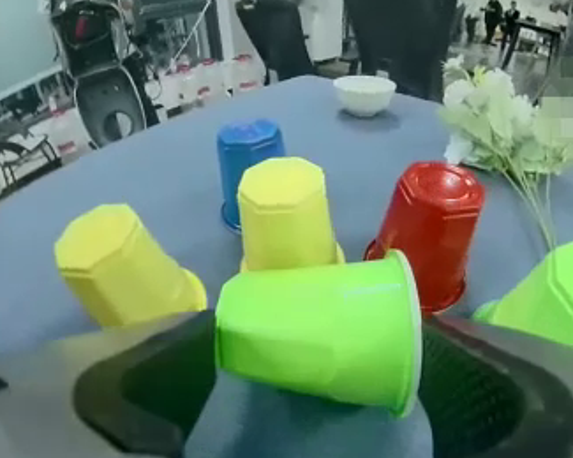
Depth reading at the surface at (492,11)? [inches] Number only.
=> 87.9
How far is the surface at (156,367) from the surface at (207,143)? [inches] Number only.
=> 13.6
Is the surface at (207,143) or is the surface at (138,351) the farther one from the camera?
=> surface at (207,143)
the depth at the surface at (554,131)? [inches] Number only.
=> 7.3
